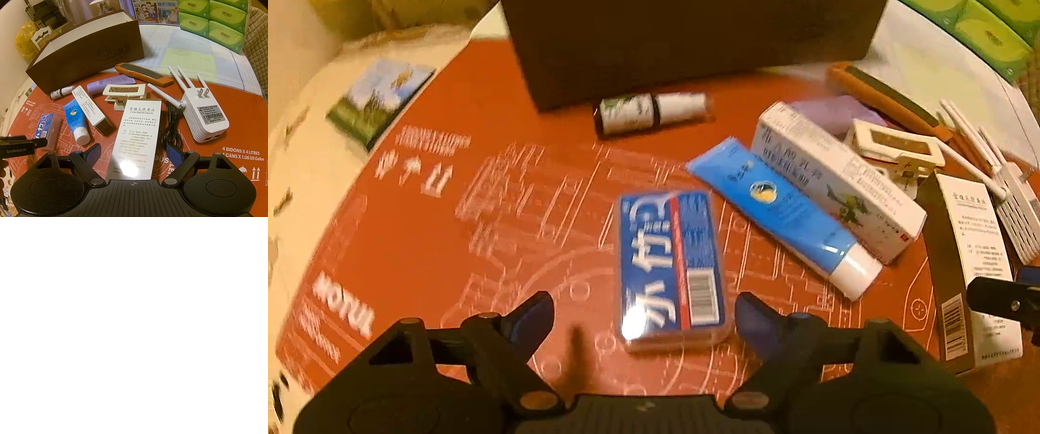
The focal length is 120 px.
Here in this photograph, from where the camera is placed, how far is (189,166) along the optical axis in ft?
0.232

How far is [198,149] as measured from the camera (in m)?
0.176

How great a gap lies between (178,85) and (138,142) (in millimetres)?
161

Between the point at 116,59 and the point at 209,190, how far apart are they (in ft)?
1.106

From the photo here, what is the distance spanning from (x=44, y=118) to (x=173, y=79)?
0.312 m

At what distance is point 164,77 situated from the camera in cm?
25.8

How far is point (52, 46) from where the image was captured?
1.319ft

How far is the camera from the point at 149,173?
0.464ft

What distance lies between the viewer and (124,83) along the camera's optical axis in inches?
10.93

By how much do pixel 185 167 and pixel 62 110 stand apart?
1.028 feet

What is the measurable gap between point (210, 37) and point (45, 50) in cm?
62.5

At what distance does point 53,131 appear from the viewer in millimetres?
233

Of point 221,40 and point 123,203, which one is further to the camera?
point 221,40

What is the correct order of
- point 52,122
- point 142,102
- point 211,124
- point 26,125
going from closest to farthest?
point 211,124, point 142,102, point 52,122, point 26,125

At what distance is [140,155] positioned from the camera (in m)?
0.157

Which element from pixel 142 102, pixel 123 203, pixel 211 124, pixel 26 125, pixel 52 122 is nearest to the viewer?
pixel 123 203

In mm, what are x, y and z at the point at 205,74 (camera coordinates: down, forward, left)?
(-97, 254, -170)

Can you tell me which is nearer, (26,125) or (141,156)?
(141,156)

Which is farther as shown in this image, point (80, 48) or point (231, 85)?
point (80, 48)

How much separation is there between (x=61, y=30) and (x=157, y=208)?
52.37 inches

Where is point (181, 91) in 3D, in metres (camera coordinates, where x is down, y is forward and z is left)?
(-0.051, 0.245, -0.099)

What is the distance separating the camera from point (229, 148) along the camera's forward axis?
160 millimetres

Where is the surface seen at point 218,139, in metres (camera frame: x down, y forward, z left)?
(0.041, 0.175, -0.143)
